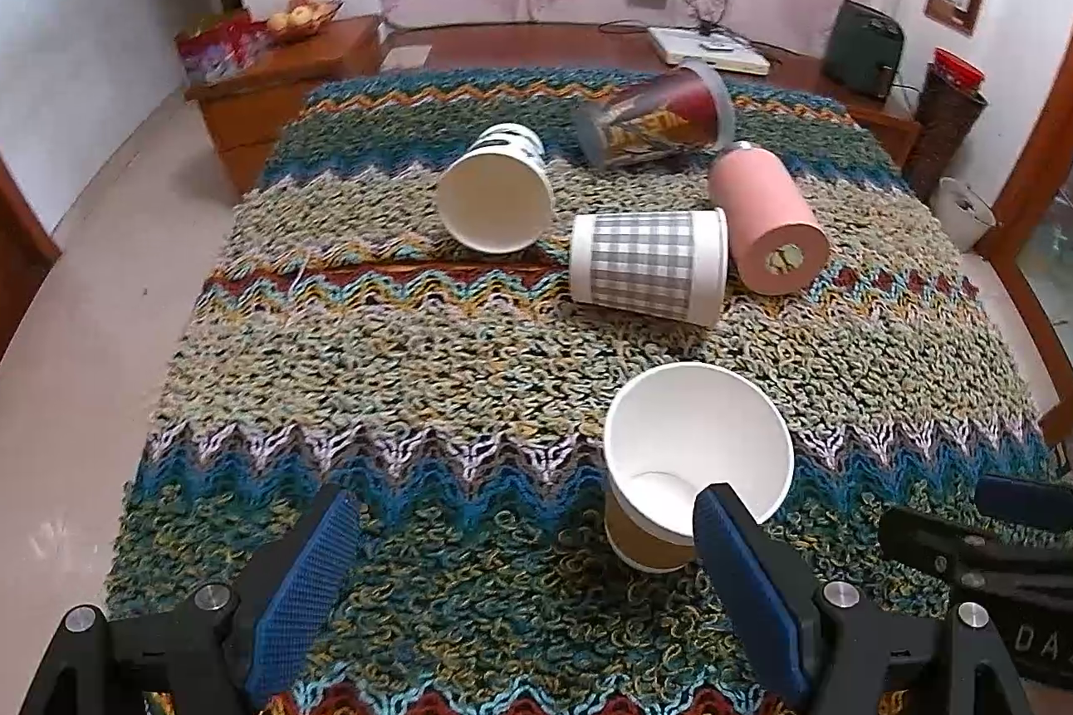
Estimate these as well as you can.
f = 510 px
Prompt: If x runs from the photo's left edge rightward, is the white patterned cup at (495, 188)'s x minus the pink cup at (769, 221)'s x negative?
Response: yes

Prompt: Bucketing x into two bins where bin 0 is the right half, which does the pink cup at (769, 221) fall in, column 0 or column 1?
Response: column 0

